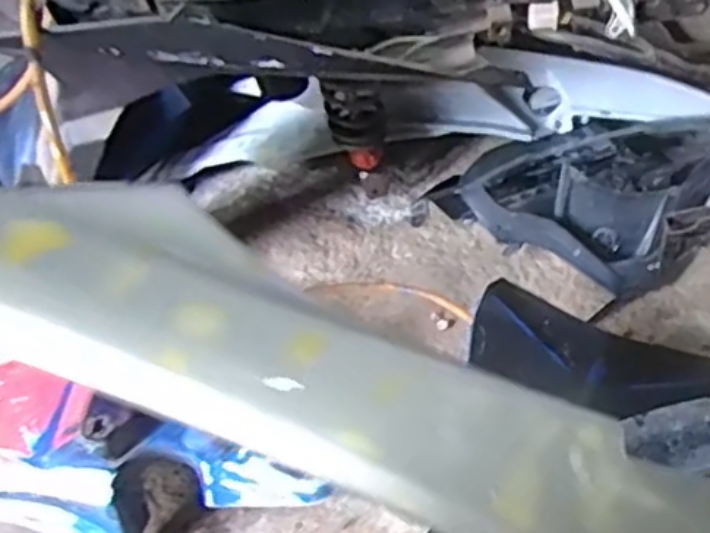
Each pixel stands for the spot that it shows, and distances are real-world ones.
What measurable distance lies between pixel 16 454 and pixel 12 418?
39 millimetres

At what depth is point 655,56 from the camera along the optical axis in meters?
0.61

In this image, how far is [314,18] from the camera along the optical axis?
0.63m

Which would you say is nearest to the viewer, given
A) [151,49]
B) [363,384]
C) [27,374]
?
[363,384]

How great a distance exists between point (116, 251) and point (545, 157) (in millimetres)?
644

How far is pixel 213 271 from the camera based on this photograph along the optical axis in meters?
0.33

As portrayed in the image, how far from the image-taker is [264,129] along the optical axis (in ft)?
3.50

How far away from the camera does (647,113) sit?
0.94 m

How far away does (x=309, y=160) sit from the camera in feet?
3.47

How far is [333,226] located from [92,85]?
0.38 metres

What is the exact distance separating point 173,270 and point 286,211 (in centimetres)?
71.3

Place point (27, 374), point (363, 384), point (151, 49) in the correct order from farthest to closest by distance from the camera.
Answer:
point (27, 374), point (151, 49), point (363, 384)

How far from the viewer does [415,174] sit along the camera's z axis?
41.25 inches

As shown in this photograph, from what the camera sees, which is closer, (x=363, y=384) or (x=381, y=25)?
(x=363, y=384)

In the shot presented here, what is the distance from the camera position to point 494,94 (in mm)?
993

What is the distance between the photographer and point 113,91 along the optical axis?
2.241 feet

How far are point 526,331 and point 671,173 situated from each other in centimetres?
26.3

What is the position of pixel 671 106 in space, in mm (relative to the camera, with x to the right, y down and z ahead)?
(359, -183, 920)

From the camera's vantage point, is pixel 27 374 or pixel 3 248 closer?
pixel 3 248

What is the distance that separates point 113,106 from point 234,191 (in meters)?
0.38

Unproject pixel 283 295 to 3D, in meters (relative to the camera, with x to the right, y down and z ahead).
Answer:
(-0.024, 0.012, 0.330)

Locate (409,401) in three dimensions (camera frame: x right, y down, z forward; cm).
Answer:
(2.1, 5.1, 31.4)
